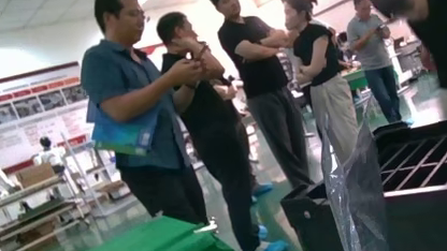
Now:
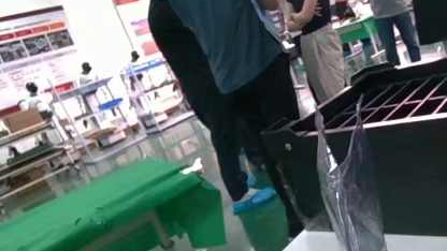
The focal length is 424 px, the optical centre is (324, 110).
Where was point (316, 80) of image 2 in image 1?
[328, 129]
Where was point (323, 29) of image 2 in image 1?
[334, 79]
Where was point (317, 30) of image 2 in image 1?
[327, 81]
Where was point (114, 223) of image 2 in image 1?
out of view
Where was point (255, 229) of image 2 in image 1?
out of view
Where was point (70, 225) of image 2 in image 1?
out of view
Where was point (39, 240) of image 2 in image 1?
out of view
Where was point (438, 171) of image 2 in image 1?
out of view
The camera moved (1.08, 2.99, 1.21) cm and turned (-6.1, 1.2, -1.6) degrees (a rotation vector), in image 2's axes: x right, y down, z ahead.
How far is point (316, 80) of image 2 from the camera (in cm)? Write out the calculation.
In image 1: (328, 129)
Lens distortion: small
Without the rotation = (328, 129) rotated by (6.1, -1.2, 1.6) degrees = (319, 84)
Shift in y = 84 - 80 = 4 px, too small to triangulate
Estimated depth ~ 270.7 cm
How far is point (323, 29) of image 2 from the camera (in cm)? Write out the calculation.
In image 1: (334, 79)
Lens distortion: small
Without the rotation = (334, 79) rotated by (6.1, -1.2, 1.6) degrees = (327, 33)
Shift in x = 327 - 323 = 4 px, too small to triangulate
Estimated depth ~ 265.5 cm
